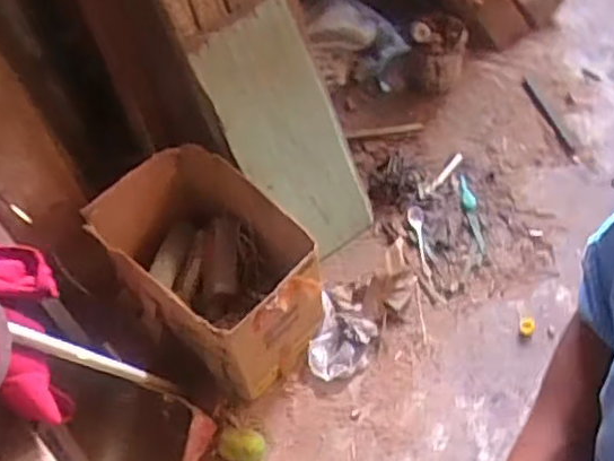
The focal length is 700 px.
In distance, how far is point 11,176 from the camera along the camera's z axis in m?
1.520

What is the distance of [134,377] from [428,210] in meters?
0.871

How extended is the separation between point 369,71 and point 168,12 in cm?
84.4

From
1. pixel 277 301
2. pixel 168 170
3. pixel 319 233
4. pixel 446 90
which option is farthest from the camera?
pixel 446 90

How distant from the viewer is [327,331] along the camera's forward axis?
158.0 centimetres

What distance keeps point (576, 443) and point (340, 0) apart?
1866 mm

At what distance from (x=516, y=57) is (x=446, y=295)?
936mm

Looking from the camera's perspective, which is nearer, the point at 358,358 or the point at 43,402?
the point at 43,402

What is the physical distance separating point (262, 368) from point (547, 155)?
1006 millimetres

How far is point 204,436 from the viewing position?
143.2 cm

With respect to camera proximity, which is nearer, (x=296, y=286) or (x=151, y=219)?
(x=296, y=286)

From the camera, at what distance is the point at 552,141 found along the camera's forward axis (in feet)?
6.398

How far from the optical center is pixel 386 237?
177.0cm

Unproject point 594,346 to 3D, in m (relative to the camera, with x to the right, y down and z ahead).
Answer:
(0.196, 0.079, 0.472)

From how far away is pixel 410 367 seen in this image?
1.581 metres

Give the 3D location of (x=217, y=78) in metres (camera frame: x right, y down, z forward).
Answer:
(-0.185, -0.314, 1.457)

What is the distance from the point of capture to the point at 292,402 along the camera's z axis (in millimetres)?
1557

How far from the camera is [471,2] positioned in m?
1.970

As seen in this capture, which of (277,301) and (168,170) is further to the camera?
(168,170)

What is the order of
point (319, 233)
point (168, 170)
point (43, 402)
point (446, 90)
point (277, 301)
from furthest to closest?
point (446, 90)
point (319, 233)
point (168, 170)
point (277, 301)
point (43, 402)

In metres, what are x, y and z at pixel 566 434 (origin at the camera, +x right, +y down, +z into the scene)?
(0.170, 0.134, 0.453)

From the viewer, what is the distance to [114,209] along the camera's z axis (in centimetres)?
146.1

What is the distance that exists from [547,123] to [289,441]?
1.163 meters
